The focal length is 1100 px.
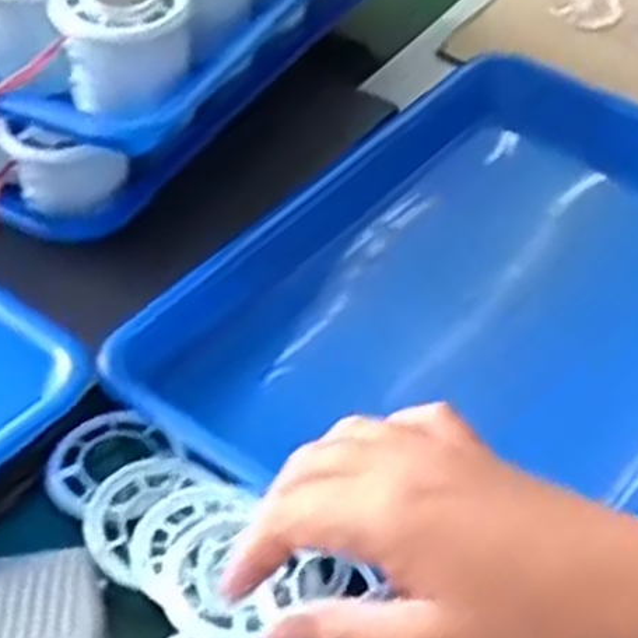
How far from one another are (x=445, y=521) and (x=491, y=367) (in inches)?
18.07

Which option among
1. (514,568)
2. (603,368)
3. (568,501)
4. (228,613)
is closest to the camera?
(514,568)

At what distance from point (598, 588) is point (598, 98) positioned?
0.382 m

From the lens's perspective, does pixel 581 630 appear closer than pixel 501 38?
Yes

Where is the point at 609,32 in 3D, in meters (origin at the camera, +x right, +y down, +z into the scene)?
(0.194, -0.191, 0.717)

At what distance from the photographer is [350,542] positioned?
0.337 m

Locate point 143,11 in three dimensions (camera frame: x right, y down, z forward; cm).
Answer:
(-7.4, -13.1, 47.8)

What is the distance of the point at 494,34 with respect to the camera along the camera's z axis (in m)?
0.753

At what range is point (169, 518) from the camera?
1.467 feet

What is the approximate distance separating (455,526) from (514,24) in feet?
1.666

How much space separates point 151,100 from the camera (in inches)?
19.84

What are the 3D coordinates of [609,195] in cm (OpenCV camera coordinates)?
(18.2, -7.8, 67.5)

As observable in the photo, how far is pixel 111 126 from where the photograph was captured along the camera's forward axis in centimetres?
49.7

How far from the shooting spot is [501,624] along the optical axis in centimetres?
32.1

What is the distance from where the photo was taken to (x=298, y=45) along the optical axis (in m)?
0.652

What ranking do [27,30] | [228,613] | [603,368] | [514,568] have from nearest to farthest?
[514,568]
[228,613]
[27,30]
[603,368]

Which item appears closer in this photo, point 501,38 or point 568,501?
point 568,501

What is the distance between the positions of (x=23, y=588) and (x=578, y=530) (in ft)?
0.672

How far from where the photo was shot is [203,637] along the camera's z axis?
1.308ft

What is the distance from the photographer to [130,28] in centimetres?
47.4

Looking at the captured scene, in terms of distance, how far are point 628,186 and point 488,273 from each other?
130mm

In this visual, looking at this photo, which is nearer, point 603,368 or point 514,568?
point 514,568

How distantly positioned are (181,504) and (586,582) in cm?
19.0
